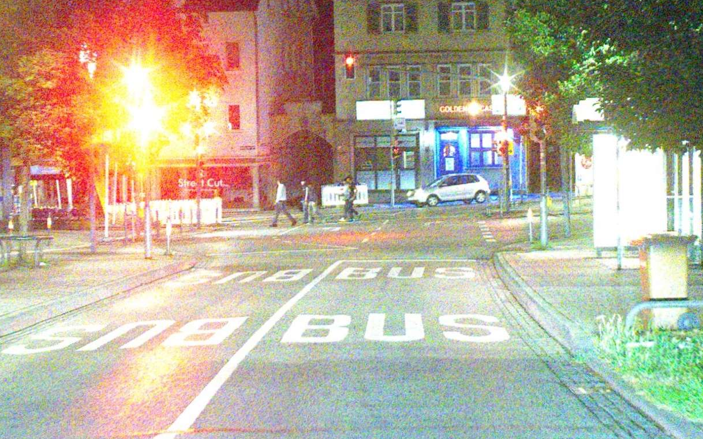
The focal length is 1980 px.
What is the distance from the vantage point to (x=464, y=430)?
12.6m

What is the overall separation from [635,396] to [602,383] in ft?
3.24

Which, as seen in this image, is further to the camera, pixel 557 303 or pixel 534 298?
pixel 534 298

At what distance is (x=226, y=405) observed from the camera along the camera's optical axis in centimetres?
1426

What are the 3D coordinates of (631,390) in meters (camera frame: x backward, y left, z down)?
(-14.88, -2.11, 1.28)

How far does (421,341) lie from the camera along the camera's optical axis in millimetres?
19716

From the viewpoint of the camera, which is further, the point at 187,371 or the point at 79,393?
the point at 187,371

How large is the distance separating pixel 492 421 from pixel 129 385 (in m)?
4.05

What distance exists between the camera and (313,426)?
513 inches

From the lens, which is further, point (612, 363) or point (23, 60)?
point (23, 60)

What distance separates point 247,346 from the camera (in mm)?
19389

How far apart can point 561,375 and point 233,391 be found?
2785 mm

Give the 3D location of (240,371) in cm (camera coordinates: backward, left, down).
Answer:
(-1682, 94, 128)

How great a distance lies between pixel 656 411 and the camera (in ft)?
43.6

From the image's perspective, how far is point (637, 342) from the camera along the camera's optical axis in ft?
56.6

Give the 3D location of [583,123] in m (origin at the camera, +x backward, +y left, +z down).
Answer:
(-38.50, -4.52, -1.86)

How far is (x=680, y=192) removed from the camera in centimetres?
3088

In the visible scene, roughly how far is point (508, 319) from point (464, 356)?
497 cm

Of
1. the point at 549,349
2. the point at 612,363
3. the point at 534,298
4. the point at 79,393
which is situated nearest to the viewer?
the point at 79,393

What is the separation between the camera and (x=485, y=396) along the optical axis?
14635 millimetres

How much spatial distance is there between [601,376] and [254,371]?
2942 millimetres

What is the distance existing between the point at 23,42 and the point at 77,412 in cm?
2485

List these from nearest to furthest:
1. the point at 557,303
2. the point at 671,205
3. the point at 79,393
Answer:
the point at 79,393 < the point at 557,303 < the point at 671,205
